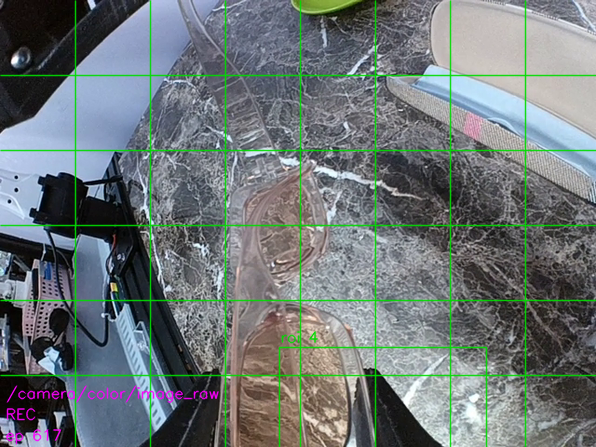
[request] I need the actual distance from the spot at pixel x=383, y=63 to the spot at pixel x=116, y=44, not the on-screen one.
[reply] Approximately 20.1 in.
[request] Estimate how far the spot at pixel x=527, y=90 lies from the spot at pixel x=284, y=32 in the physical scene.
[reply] The distance is about 10.9 in.
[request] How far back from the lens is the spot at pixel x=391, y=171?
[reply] 8.1 in.
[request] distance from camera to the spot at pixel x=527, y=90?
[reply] I'd say 5.7 in.
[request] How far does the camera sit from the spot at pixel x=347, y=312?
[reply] Roughly 8.0 in from the viewpoint.
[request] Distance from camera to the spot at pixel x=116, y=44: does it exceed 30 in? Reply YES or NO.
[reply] NO
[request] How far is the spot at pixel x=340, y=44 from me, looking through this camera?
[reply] Maybe 10.5 in.
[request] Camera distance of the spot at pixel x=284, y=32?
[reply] Its depth is about 12.9 in.
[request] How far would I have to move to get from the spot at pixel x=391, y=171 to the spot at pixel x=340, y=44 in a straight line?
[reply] Just about 5.8 in.
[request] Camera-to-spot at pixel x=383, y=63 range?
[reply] It's about 9.1 in away.
